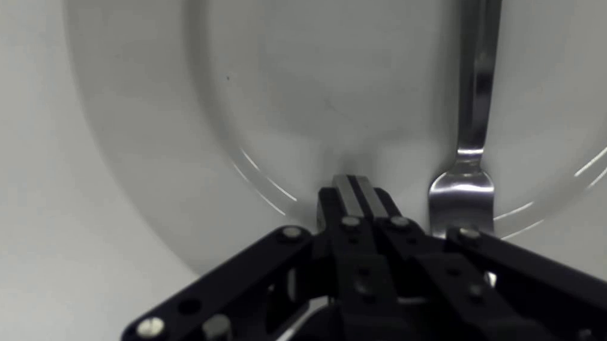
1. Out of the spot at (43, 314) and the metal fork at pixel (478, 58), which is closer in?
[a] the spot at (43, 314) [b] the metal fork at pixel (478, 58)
b
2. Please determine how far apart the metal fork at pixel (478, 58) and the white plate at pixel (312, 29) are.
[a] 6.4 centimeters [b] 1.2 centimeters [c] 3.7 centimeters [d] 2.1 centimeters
a
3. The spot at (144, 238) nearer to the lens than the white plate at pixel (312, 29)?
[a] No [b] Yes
a
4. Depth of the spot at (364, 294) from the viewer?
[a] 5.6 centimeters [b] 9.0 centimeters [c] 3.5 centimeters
b
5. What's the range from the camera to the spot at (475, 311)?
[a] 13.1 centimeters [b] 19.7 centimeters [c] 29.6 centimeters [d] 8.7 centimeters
d
